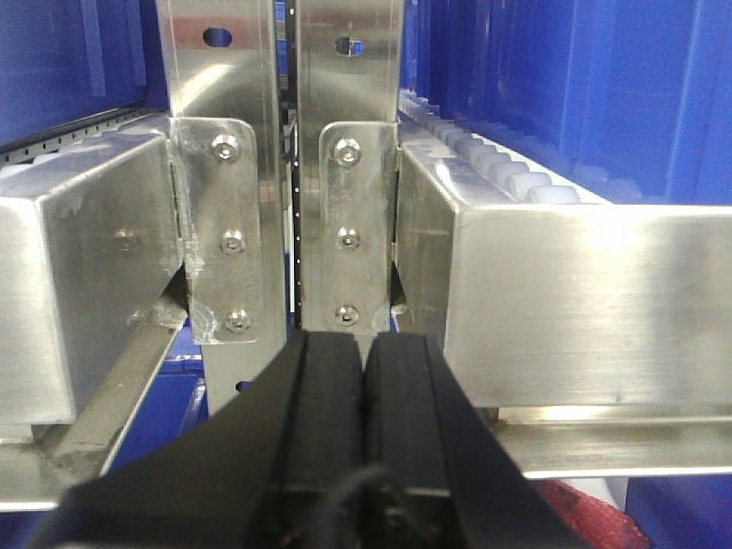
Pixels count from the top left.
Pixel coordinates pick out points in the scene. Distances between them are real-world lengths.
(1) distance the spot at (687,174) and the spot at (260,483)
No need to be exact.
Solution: About 244 mm
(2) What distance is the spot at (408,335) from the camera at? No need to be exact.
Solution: About 104 mm
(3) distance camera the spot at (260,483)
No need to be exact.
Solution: About 60 mm
